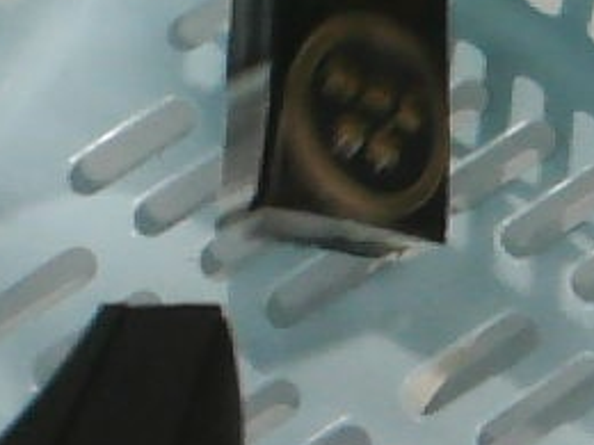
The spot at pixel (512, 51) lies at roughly 302 mm from the camera.
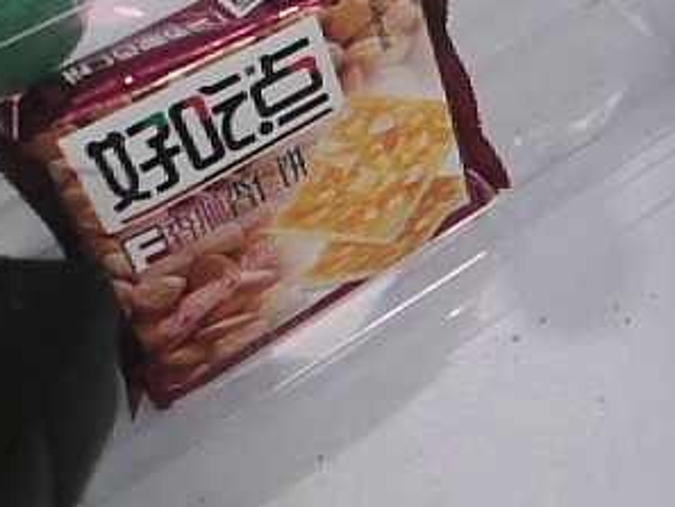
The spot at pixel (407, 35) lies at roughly 346 mm from the camera.
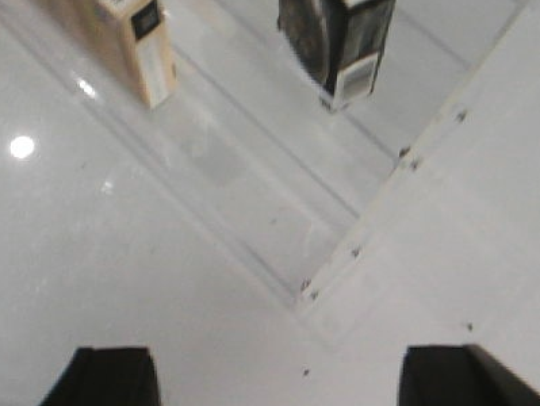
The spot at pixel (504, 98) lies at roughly 398 mm from the camera.
